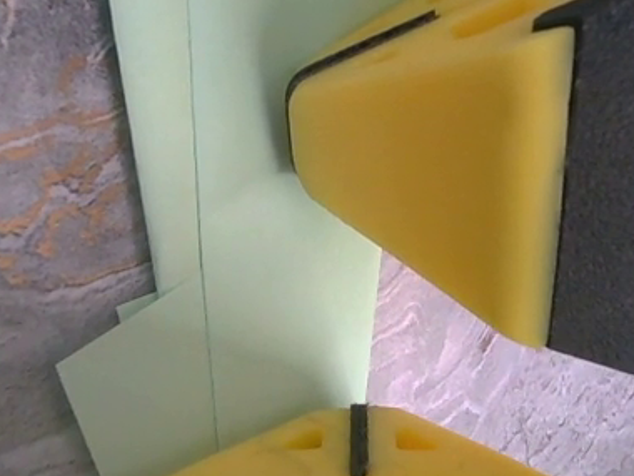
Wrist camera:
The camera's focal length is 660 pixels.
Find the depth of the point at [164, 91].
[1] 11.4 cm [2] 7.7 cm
2

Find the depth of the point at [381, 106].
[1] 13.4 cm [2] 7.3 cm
2

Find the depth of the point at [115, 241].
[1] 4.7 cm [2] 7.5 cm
2

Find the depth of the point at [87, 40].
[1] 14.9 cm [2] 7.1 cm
2

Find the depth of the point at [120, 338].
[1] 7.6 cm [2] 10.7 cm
1

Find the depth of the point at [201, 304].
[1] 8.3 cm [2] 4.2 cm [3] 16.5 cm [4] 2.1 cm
1

